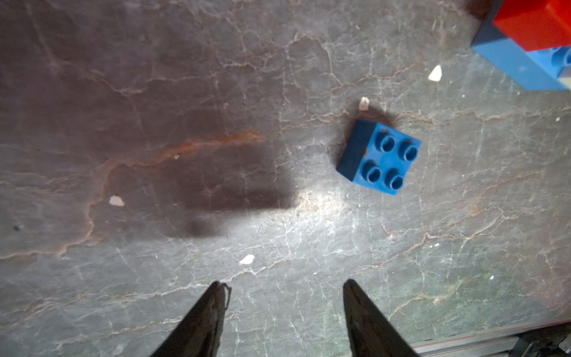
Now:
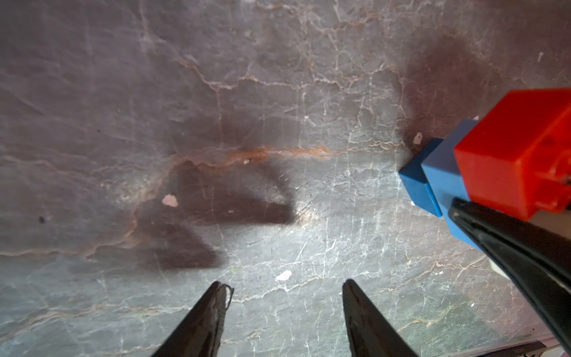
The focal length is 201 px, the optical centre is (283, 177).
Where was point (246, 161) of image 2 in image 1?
[177, 157]
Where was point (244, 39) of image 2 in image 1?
[141, 43]
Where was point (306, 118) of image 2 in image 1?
[226, 105]
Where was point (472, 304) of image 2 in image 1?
[491, 277]
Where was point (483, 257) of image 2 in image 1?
[492, 223]
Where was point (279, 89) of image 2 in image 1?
[189, 83]
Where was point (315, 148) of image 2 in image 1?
[244, 133]
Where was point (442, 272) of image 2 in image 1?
[438, 244]
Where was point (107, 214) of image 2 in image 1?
[66, 218]
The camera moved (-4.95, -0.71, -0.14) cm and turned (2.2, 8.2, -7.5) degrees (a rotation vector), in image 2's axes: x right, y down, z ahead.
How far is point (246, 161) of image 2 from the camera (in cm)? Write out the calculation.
Same point in image 1: (177, 157)
Lens distortion: small
With the camera's turn undone = (177, 157) rotated by (-2.2, -8.2, 7.5) degrees = (141, 146)
Disparity in x = 141 − 246 = -105 px
Pixels from centre = 141 − 283 = -142 px
Depth = (focal length × move right − pixels from centre × move ahead) ÷ disparity = (201 × (-4.95) − (-142) × (-0.14)) ÷ (-105) = (-994.95 − 19.88) ÷ (-105) = -1014.83 ÷ (-105) = 9.7 cm
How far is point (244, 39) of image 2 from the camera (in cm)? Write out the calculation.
Same point in image 1: (141, 43)
Lens distortion: small, but non-square pixels can throw off triangulation
Depth ≈ 8.0 cm
